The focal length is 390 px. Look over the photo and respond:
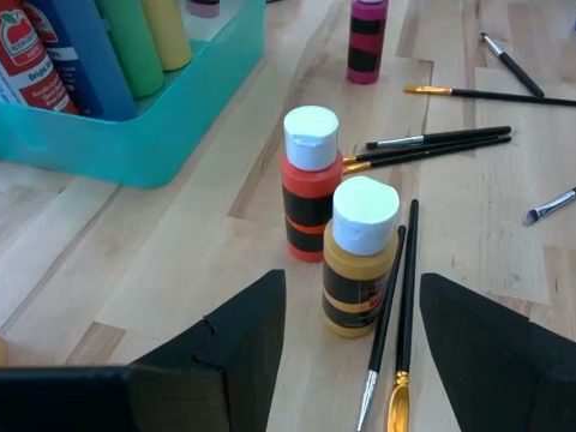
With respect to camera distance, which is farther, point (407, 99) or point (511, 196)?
point (407, 99)

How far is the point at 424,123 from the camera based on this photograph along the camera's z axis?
34.2 cm

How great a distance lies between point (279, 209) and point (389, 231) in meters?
0.129

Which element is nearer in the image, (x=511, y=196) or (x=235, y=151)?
(x=511, y=196)

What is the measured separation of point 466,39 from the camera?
430mm

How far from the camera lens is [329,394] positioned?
8.07 inches

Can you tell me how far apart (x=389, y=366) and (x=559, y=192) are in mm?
189

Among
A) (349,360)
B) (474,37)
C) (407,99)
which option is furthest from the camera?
(474,37)

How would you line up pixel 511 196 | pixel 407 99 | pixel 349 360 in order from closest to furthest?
pixel 349 360 → pixel 511 196 → pixel 407 99

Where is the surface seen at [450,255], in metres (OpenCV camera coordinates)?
(0.106, 0.025, 0.245)

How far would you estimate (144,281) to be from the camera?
255 millimetres

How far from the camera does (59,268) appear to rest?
0.267m

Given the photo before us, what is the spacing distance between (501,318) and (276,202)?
0.219 meters

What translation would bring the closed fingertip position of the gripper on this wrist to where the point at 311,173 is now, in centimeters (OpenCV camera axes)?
(-0.6, -4.2, 9.6)

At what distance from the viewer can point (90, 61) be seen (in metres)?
0.316

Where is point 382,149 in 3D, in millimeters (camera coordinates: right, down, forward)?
(79, -56, 321)

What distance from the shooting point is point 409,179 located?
294 millimetres

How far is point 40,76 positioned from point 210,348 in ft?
0.988

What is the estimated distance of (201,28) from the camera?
0.446 metres

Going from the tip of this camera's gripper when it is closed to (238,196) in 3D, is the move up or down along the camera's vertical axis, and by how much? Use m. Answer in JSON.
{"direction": "up", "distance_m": 0.034}

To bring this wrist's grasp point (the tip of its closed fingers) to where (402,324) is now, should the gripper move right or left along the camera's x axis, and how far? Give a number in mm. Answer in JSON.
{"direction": "right", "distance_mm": 48}

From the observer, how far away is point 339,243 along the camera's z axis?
0.170m

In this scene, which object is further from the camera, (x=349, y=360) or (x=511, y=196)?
(x=511, y=196)

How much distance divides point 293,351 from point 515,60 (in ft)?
1.279

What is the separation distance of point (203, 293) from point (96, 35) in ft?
0.714

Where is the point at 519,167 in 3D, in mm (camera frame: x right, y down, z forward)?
(184, -39, 295)

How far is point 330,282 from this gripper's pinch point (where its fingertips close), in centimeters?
8.7
